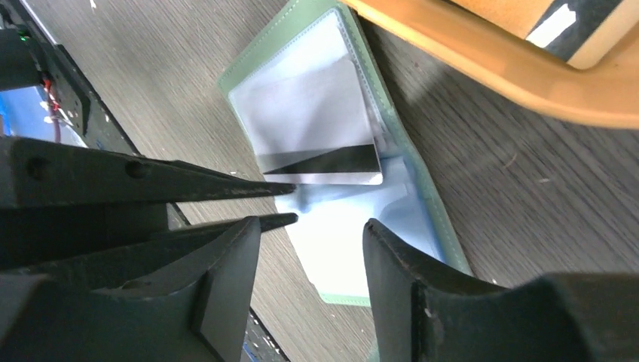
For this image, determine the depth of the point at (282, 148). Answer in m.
0.175
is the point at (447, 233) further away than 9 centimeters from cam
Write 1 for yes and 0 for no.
1
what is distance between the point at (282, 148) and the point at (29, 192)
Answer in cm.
10.6
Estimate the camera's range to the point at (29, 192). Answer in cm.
10.2
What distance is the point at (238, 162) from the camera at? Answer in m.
0.224
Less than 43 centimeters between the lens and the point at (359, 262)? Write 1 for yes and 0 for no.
1
